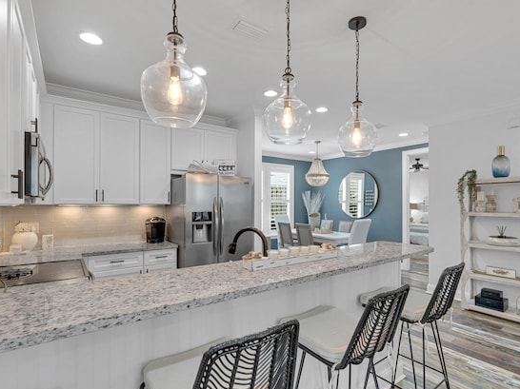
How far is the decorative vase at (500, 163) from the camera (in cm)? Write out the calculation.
Edge pixels: (501, 145), (501, 178)
True size ≈ 37.8 cm
Apparent size = 178 − 145 = 33 px
Focal length ≈ 300 px
Depth = focal length × true size / apparent size = 300 × 37.8 / 33 = 343.6 cm
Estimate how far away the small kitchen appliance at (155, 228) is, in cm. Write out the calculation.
Edge pixels: (155, 216), (155, 243)
True size ≈ 31.6 cm
Apparent size = 243 − 216 = 27 px
Depth = focal length × true size / apparent size = 300 × 31.6 / 27 = 351.1 cm
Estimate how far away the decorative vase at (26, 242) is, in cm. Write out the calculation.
Edge pixels: (11, 241), (38, 241)
True size ≈ 25.7 cm
Apparent size = 38 − 11 = 27 px
Depth = focal length × true size / apparent size = 300 × 25.7 / 27 = 285.6 cm
